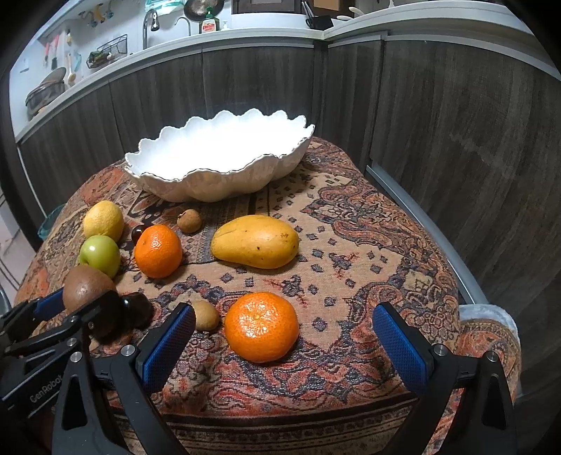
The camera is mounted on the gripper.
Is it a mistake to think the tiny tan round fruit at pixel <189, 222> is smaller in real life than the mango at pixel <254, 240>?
no
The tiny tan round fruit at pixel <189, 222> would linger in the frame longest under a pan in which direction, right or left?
left
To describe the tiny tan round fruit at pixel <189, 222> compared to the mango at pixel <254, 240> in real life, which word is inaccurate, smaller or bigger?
bigger
